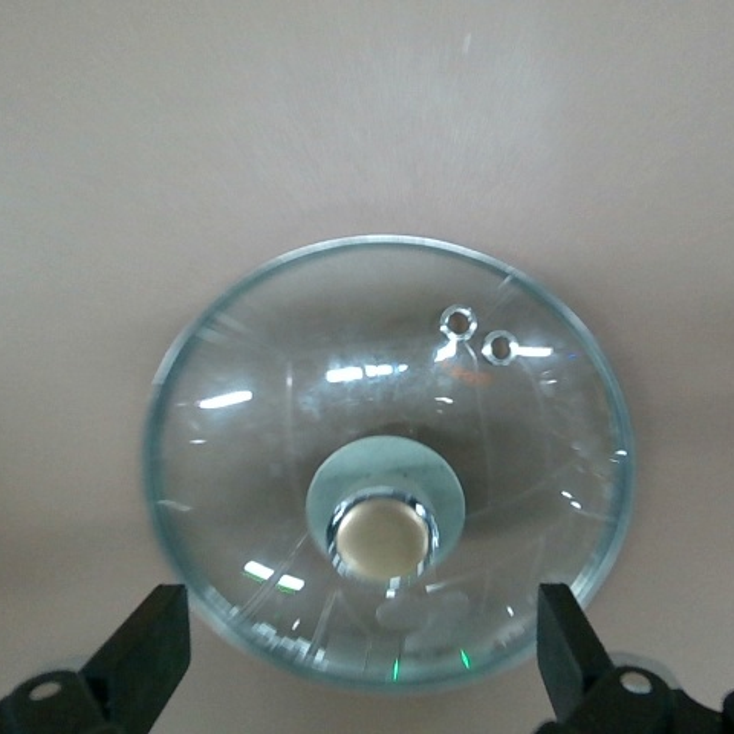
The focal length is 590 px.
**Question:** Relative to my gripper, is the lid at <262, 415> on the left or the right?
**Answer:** left

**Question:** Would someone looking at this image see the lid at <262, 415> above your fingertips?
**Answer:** yes

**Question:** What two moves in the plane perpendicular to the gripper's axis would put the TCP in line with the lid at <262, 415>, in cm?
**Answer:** left by 5.7, then up by 3.2

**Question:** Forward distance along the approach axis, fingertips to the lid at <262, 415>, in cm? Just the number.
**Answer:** 12.1

